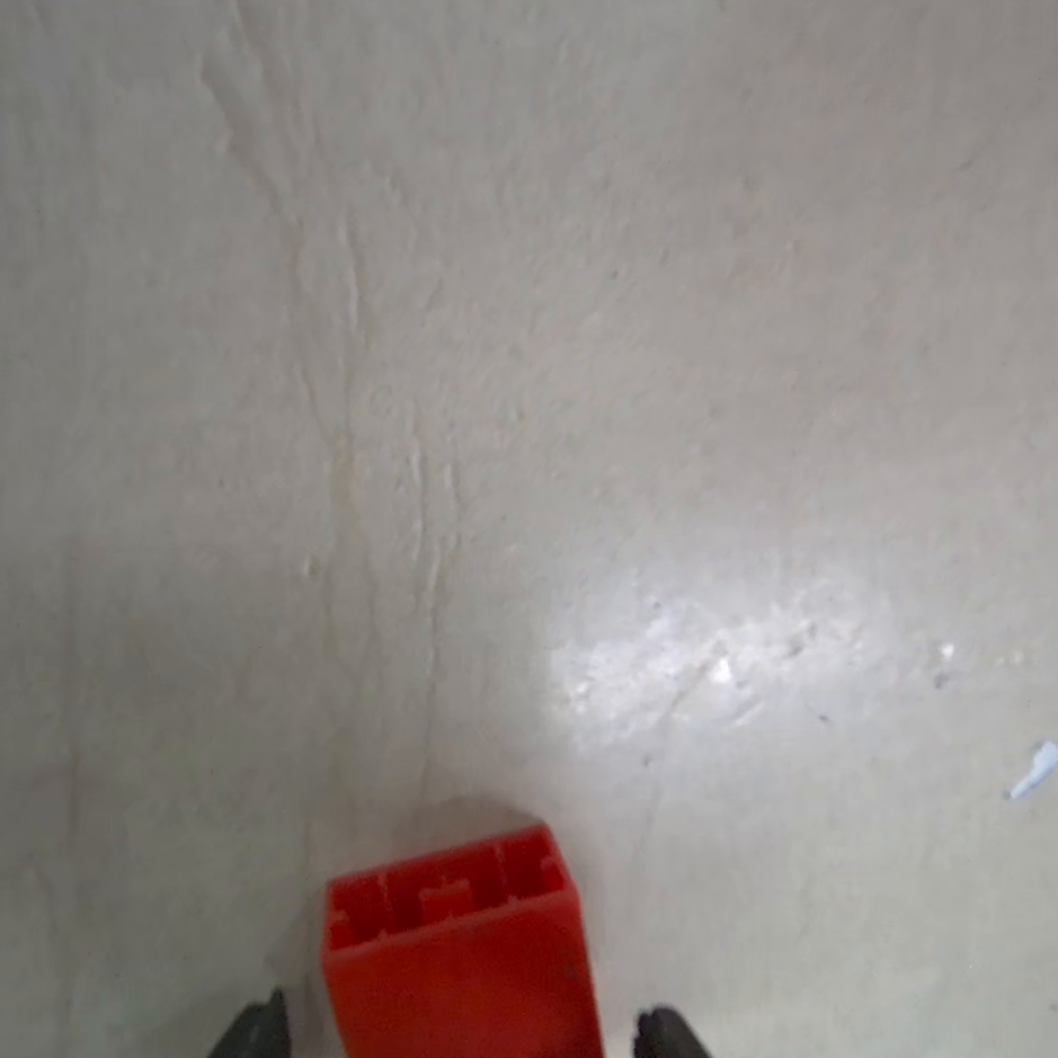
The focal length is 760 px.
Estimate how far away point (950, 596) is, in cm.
10.3
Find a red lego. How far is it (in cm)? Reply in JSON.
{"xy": [453, 934], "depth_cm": 8.8}
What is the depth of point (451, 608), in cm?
9.5
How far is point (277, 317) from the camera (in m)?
0.085
